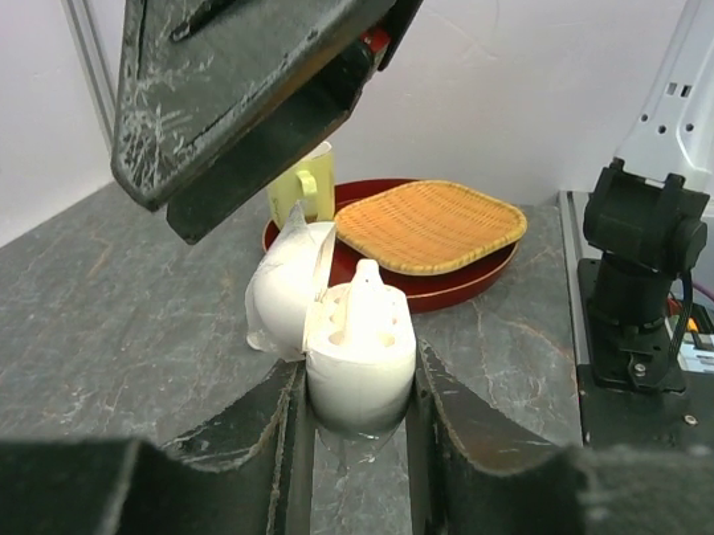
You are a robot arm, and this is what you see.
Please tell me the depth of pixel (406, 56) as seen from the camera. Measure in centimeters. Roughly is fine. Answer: 71 centimeters.
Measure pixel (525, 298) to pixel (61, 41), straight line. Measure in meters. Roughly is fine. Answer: 0.76 meters.
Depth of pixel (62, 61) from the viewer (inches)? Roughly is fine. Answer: 31 inches.
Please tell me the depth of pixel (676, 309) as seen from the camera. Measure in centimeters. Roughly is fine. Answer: 50 centimeters.
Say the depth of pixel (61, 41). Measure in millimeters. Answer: 785 millimeters.
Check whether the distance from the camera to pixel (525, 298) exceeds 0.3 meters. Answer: Yes.
